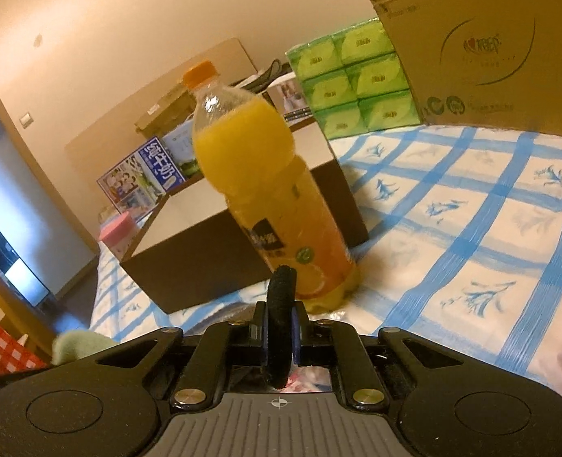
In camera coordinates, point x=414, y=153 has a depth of 49.1 centimetres.
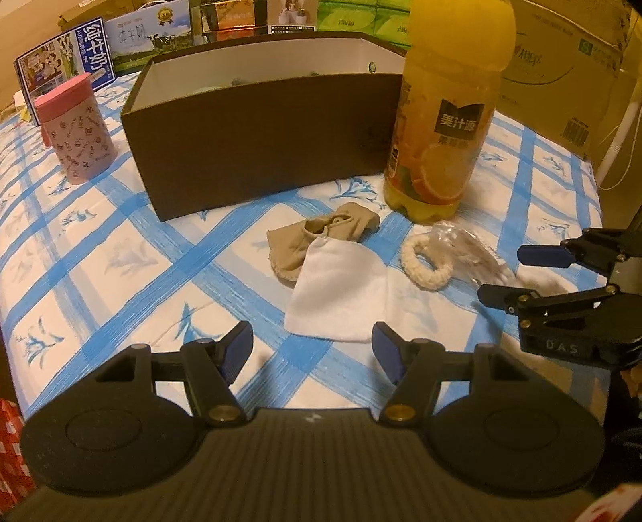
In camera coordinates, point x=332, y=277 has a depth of 21.1 centimetres.
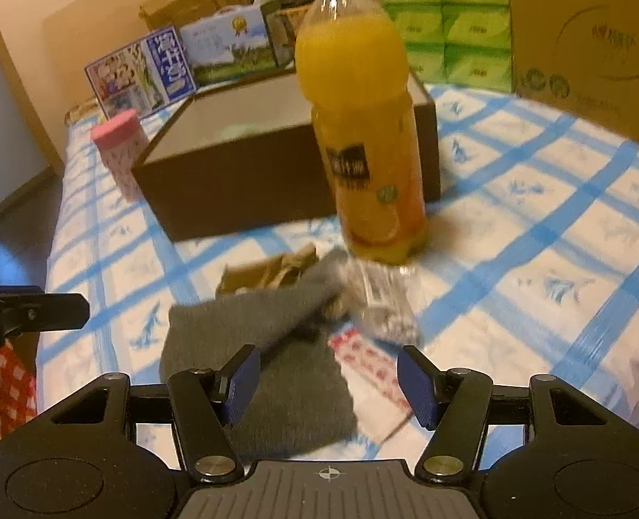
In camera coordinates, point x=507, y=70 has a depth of 57.4 centimetres.
